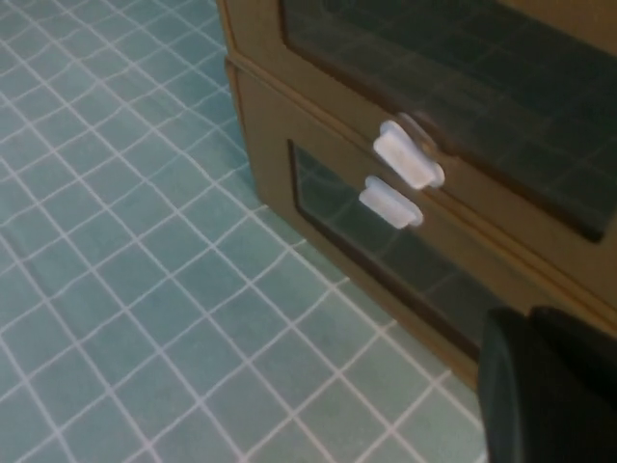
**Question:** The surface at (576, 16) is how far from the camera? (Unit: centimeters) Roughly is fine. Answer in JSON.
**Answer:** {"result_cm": 19}

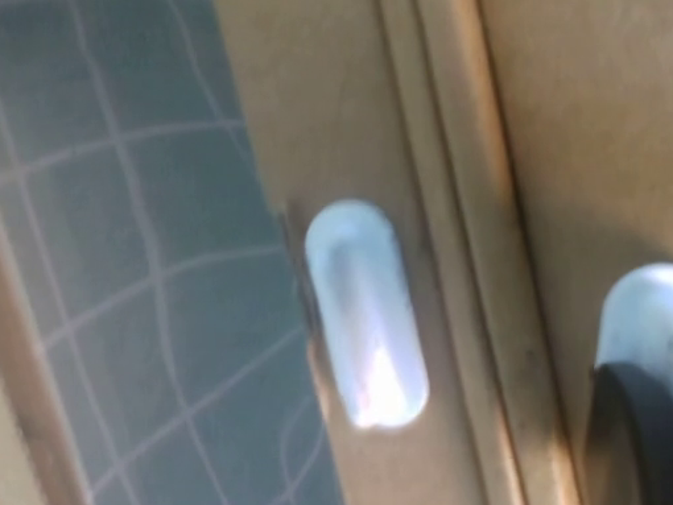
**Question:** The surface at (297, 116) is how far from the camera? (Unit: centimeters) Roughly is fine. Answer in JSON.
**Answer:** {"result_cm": 13}

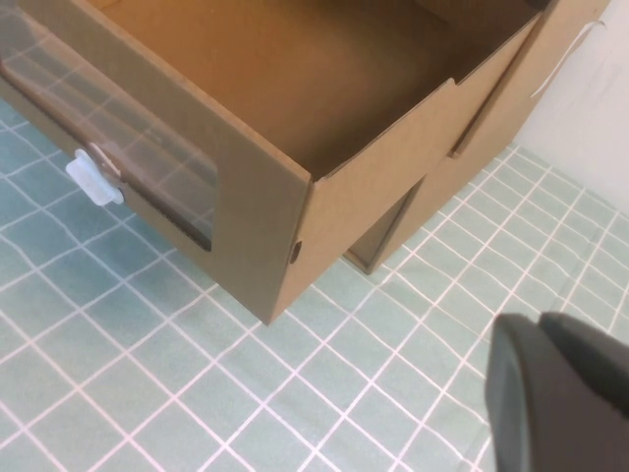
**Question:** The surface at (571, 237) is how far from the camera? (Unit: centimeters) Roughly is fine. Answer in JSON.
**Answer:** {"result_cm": 66}

